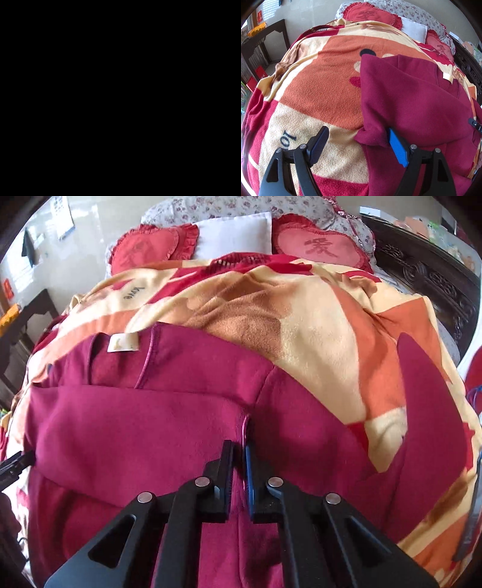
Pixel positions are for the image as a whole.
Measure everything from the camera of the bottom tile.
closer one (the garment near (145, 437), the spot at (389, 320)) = garment near (145, 437)
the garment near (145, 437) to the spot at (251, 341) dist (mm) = 117
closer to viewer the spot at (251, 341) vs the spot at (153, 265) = spot at (251, 341)
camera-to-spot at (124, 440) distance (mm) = 130
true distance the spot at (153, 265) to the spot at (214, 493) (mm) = 513
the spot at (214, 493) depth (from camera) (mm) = 75
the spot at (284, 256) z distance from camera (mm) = 309
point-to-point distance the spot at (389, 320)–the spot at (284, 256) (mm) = 256
